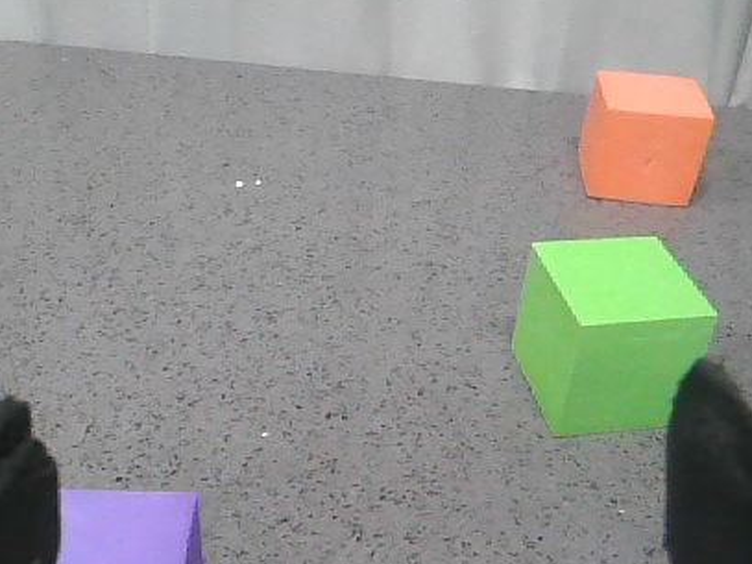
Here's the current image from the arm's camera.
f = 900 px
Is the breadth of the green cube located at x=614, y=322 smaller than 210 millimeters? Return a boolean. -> True
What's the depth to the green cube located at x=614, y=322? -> It's roughly 359 millimeters from the lens.
